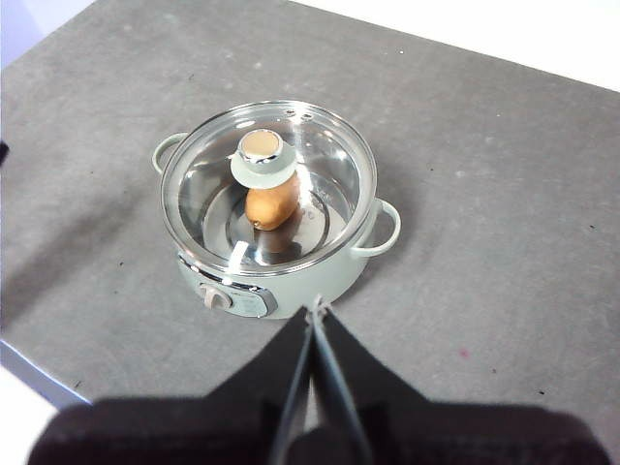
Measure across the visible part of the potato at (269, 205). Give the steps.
Physical size: about 6.8 cm
Edges: (246, 214), (299, 196)
Size in pixels = sqrt((299 - 246)^2 + (214 - 196)^2) = 56 px
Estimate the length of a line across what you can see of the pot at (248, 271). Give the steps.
Physical size: about 23.0 cm
Edges: (178, 249), (374, 164)
Size in pixels = sqrt((374 - 178)^2 + (249 - 164)^2) = 214 px
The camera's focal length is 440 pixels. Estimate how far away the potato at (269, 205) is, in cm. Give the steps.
Distance from the camera = focal length * physical size / size in pixels = 440 * 6.8 / 56 = 53.4 cm
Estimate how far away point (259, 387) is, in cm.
8.2
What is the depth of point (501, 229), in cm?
59.5
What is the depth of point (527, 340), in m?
0.52
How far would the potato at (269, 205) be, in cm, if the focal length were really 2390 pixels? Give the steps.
Distance from the camera = focal length * physical size / size in pixels = 2390 * 6.8 / 56 = 290.2 cm
